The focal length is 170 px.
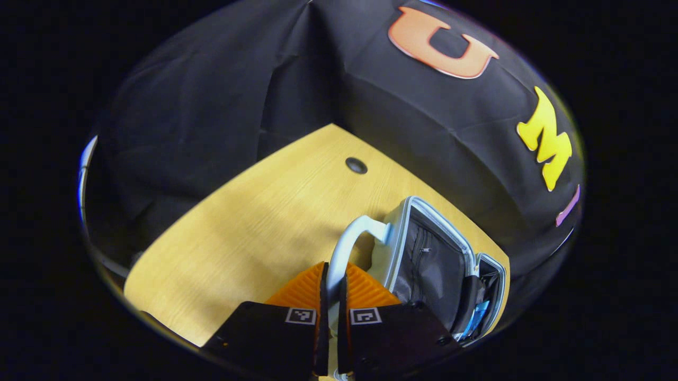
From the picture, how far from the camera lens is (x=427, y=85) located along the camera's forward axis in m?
0.288

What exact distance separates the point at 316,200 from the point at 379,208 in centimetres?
12.1

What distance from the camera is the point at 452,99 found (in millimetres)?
282

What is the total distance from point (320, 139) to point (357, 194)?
17.6 centimetres

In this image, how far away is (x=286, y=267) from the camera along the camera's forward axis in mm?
167

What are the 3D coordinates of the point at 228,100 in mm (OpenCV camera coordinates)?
(-308, -294, 327)

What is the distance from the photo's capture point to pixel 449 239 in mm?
243

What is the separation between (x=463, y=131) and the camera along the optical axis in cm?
32.1

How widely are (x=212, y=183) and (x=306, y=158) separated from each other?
1.558 feet

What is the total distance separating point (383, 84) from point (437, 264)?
0.459 metres

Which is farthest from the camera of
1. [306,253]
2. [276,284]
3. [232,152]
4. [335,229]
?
[232,152]

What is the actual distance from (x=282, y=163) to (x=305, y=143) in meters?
0.097

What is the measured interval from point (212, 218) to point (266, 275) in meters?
0.100

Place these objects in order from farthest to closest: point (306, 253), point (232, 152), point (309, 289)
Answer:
1. point (232, 152)
2. point (306, 253)
3. point (309, 289)

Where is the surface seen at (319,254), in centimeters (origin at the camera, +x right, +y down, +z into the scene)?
(-2.4, 8.8, 19.5)

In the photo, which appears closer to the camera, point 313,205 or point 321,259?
point 321,259

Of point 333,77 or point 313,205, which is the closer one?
point 313,205

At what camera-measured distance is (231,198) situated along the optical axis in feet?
0.621

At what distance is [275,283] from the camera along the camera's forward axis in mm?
148

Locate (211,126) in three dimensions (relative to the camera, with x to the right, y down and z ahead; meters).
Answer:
(-0.379, -0.223, 0.356)

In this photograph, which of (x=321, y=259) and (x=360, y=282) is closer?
(x=360, y=282)

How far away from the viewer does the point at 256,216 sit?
191 mm

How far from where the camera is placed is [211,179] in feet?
1.633
